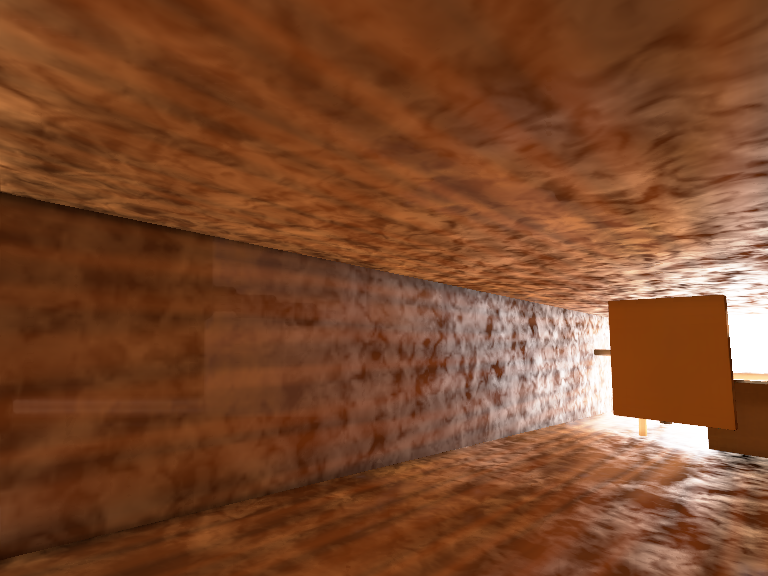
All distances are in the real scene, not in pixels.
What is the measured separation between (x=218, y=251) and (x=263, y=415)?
21.1 cm

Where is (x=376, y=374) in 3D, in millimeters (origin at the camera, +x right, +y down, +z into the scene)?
(-12, 138, 657)

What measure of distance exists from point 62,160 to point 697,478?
886 millimetres

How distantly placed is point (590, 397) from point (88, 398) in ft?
4.181

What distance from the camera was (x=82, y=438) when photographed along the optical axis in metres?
0.391

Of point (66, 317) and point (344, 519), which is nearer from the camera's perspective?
point (66, 317)

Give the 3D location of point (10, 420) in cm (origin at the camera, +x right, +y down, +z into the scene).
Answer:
(-32.4, 11.5, 35.7)

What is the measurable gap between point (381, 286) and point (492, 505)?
13.75 inches

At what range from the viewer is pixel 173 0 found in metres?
0.154

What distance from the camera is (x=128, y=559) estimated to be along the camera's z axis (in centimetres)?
35.3

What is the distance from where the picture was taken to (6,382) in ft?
1.173

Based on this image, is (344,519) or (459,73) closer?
(459,73)

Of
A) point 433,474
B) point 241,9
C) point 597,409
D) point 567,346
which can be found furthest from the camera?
point 597,409

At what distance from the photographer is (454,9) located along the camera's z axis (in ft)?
0.505

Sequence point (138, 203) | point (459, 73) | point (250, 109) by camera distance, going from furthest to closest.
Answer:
point (138, 203), point (250, 109), point (459, 73)

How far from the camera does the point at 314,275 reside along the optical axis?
0.590m

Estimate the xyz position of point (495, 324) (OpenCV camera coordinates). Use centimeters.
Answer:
(24.7, 8.1, 91.5)

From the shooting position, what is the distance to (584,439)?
0.906 metres

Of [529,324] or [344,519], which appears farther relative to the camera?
[529,324]

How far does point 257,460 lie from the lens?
20.02 inches

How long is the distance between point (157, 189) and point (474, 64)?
0.929ft

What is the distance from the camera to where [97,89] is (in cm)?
21.0

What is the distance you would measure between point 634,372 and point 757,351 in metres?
4.917
